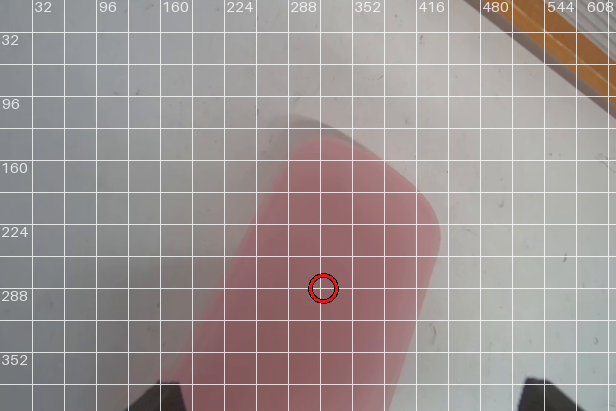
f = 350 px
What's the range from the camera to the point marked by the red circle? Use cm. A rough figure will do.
about 14cm

